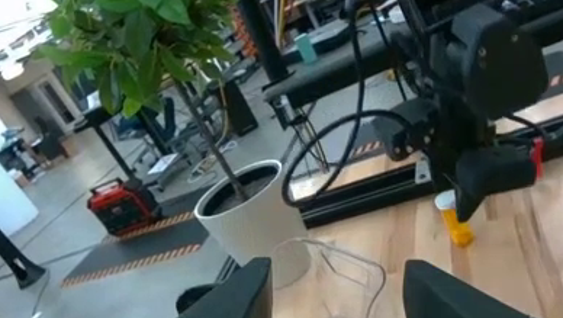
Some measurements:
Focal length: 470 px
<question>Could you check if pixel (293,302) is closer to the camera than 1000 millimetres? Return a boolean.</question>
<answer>True</answer>
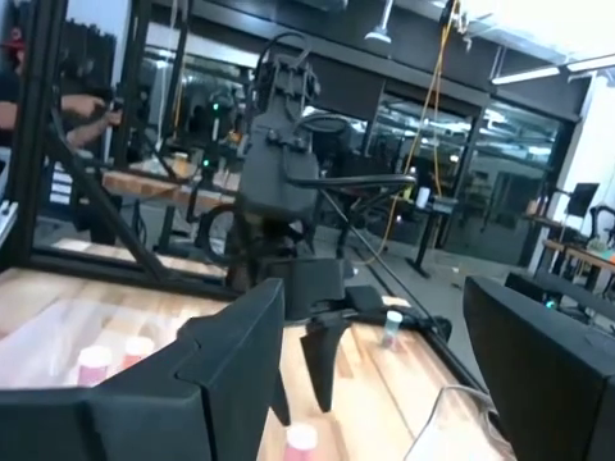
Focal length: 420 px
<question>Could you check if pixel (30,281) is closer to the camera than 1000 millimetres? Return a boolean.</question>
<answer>True</answer>
